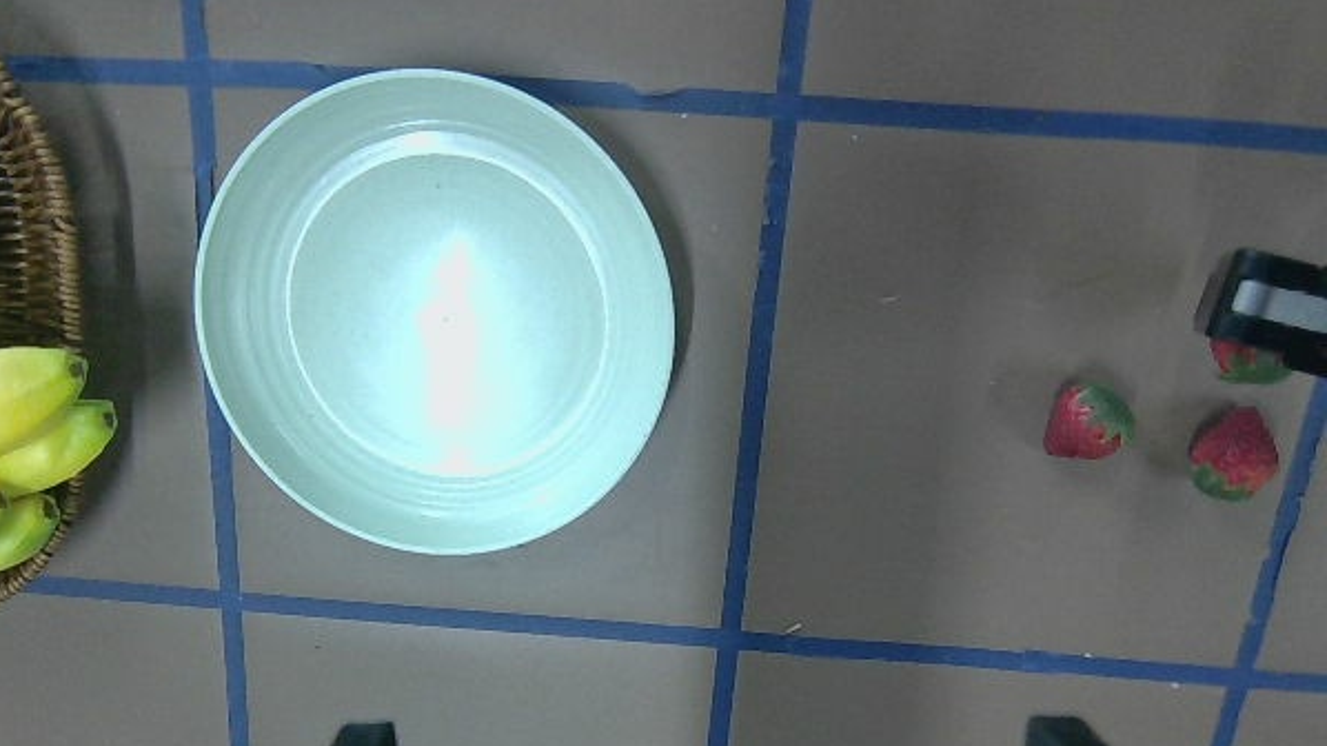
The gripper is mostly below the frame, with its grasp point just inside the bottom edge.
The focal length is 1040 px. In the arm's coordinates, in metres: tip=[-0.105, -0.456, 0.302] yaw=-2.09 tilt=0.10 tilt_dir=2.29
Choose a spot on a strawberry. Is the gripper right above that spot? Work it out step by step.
Strawberry: at (1092, 422)
Where the gripper would land: (700, 369)
Error right in the picture ≈ 0.156 m
Error up in the picture ≈ -0.018 m
Picture right, in the arm's axes = (cos(yaw), sin(yaw)) = (cos(-2.09), sin(-2.09)) = (-0.496, -0.868)
Picture up, in the arm's axes = (-sin(yaw), cos(yaw)) = (0.868, -0.496)
Move = error right × picture right + error up × picture up = 0.156 × (-0.496, -0.868) + (-0.018) × (0.868, -0.496) = (-0.093, -0.126) m
Goal = tip + move = (-0.105, -0.456) + (-0.093, -0.126) = (-0.198, -0.582) m
Length of the move = √((-0.093)² + (-0.126)²) = 0.157 m
Lined up (within 0.02 m)? 0.157 ≥ 0.02, so no
